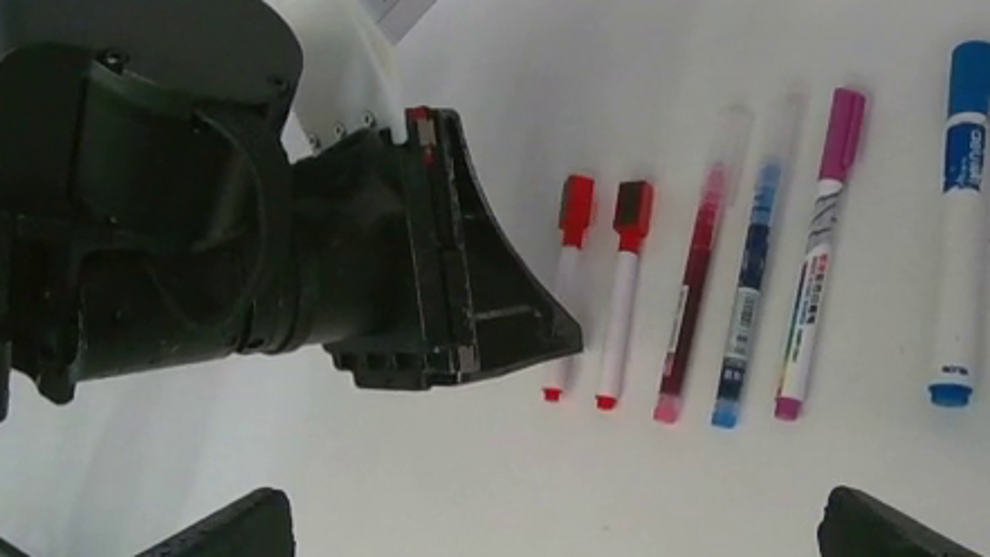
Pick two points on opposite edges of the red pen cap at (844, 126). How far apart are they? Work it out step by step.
Actual span ~ 3.8 cm
Opposite edges: (835, 179), (852, 90)
Span in the image = sqrt((852 - 835)**2 + (179 - 90)**2) = 91 px
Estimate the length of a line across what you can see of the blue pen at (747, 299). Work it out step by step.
Actual span ~ 14.9 cm
Opposite edges: (721, 427), (789, 95)
Span in the image = sqrt((789 - 721)**2 + (427 - 95)**2) = 339 px
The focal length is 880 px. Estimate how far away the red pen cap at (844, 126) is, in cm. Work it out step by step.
Distance = focal length * actual span / span in the image = 880 * 3.8 / 91 = 36.7 cm
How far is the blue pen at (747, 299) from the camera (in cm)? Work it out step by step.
Distance = focal length * actual span / span in the image = 880 * 14.9 / 339 = 38.7 cm
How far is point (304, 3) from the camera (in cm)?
30.1
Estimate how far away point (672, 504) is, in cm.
36.0
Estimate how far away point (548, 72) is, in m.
0.446
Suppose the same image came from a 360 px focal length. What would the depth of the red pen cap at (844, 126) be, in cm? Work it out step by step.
Distance = focal length * actual span / span in the image = 360 * 3.8 / 91 = 15.0 cm
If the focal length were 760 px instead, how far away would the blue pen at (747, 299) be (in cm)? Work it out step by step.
Distance = focal length * actual span / span in the image = 760 * 14.9 / 339 = 33.4 cm
